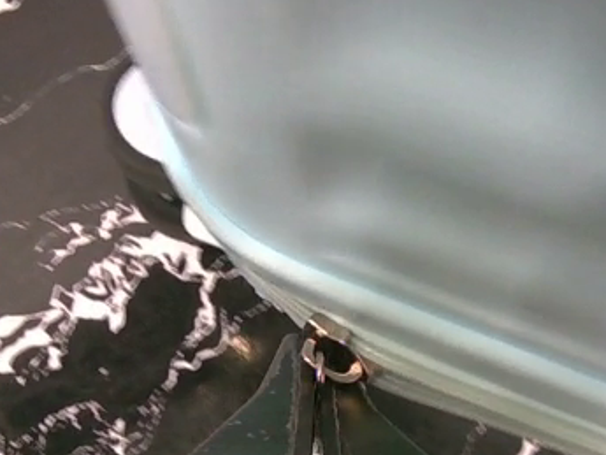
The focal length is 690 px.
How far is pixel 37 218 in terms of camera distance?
0.867 feet

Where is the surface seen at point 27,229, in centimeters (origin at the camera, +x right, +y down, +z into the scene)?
(-10.4, 0.1, 26.3)

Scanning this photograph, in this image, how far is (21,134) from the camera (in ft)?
0.90

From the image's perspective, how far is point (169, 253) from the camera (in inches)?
10.12

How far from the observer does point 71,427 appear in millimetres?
240

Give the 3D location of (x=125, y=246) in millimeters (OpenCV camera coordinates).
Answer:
(-66, 8, 259)

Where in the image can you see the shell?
(529, 78)

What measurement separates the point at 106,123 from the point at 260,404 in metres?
0.19

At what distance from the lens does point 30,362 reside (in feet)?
0.81

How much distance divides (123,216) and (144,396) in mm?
68

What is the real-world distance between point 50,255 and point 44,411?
58mm

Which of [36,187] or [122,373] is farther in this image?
[36,187]

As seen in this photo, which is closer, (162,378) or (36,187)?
(162,378)

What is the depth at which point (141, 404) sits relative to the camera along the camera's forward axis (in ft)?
0.79

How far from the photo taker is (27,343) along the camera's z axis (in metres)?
0.25

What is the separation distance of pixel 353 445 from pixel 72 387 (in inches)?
7.14

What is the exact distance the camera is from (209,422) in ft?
0.78
